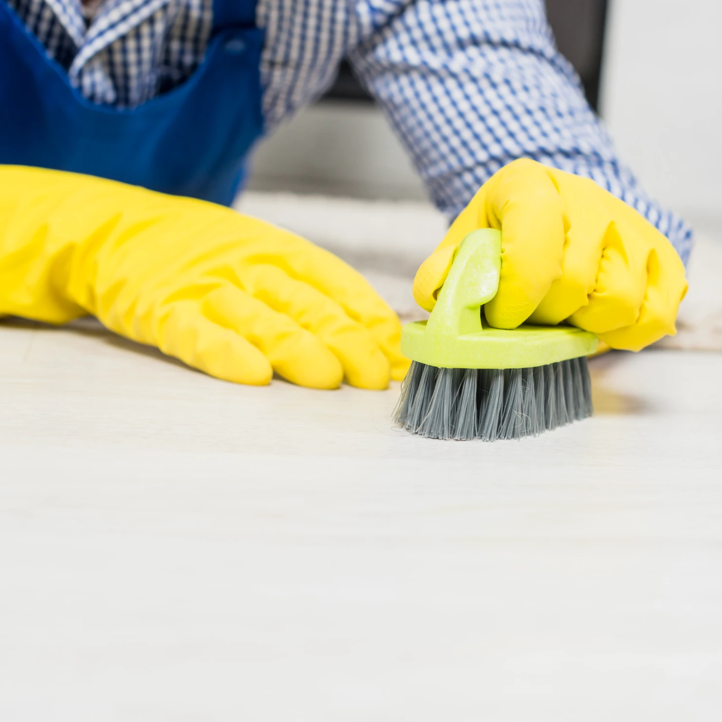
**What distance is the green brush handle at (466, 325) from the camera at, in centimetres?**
roughly 55.8 cm

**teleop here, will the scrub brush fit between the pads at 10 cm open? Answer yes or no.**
yes

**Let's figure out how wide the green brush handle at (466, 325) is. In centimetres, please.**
roughly 6.3 cm

